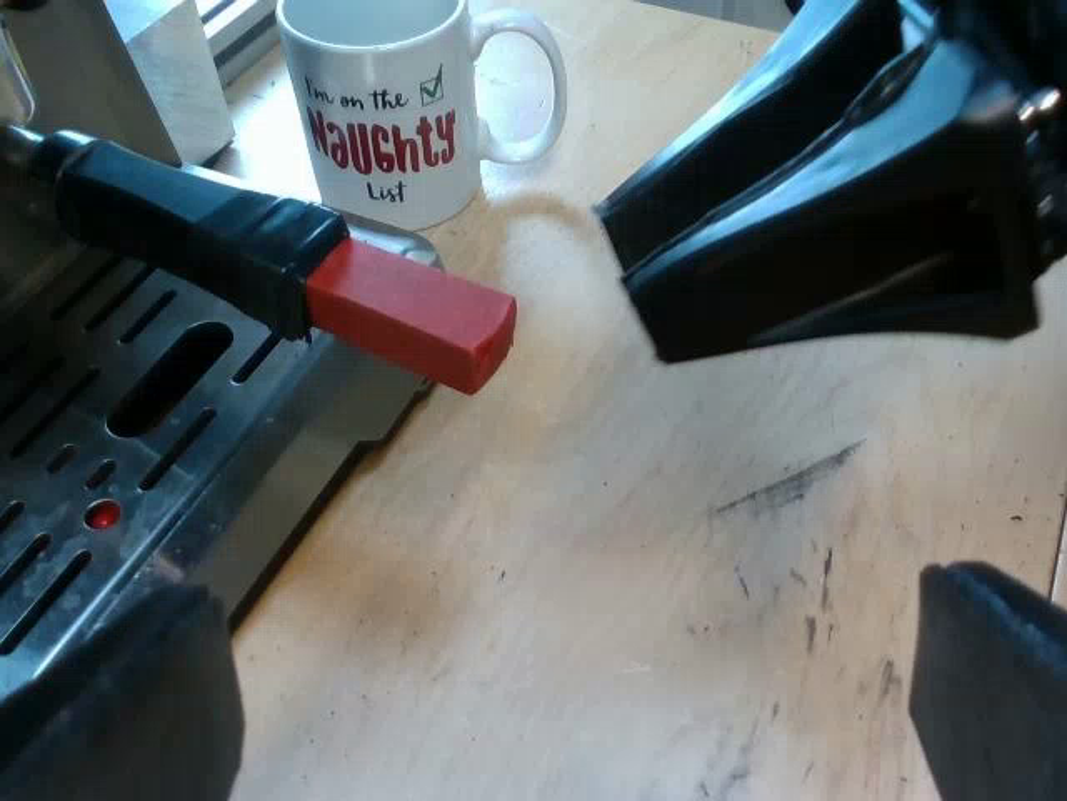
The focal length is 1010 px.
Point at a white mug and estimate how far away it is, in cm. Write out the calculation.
Position in the image: (384, 109)
Edge pixels: (300, 115), (564, 115)
Size in pixels = 564 − 300 = 264 px
Real size ≈ 12.2 cm
Distance from the camera = focal length × real size / size in pixels = 1010 × 12.2 / 264 = 46.7 cm
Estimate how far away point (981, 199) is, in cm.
17.7
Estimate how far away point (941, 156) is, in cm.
17.2
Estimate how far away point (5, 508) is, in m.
0.31
